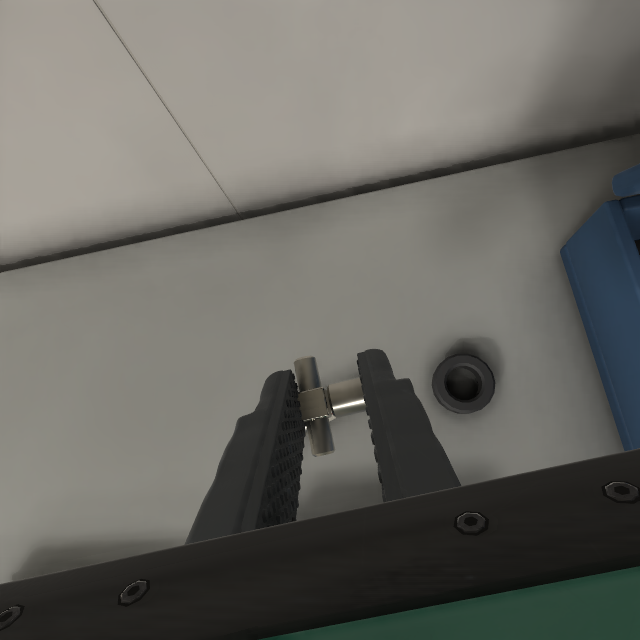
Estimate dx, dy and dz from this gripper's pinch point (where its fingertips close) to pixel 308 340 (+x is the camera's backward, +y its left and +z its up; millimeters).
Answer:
(-116, 12, 14)

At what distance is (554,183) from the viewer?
0.302 metres

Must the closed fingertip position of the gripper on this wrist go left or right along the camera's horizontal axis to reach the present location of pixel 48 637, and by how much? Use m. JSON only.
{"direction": "left", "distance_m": 0.042}

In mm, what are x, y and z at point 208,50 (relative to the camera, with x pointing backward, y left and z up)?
(-206, 52, 125)

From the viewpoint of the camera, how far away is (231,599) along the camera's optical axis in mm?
60

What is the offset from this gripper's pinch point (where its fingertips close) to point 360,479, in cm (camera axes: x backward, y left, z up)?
(-9.0, -2.0, -7.0)

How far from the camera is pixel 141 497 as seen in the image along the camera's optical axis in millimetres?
290

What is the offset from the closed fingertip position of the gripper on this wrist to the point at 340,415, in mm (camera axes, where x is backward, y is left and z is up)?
(5, -4, -11)

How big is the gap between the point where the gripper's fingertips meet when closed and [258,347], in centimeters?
12.9

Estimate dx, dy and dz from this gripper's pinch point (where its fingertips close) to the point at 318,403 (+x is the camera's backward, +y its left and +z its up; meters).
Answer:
(0.007, 0.005, -0.005)

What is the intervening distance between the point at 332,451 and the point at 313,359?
0.123ft

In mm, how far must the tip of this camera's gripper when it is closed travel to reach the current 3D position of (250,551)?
117

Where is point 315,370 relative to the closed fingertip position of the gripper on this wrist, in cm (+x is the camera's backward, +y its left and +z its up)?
(0.0, 0.6, 0.7)

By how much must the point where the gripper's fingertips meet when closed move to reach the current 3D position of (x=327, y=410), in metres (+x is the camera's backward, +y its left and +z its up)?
(0.008, 0.002, -0.008)

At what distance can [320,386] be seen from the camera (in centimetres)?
18.3

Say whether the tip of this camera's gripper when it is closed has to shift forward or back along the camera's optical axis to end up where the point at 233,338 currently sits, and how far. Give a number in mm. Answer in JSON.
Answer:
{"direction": "forward", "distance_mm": 124}

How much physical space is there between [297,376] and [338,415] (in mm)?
23

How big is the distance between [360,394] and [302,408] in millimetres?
24

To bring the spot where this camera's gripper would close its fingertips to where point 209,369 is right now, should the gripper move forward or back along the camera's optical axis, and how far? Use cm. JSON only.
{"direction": "forward", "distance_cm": 12.1}

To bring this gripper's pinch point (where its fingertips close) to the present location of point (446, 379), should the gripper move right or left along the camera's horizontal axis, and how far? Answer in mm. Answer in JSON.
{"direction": "right", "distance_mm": 72}
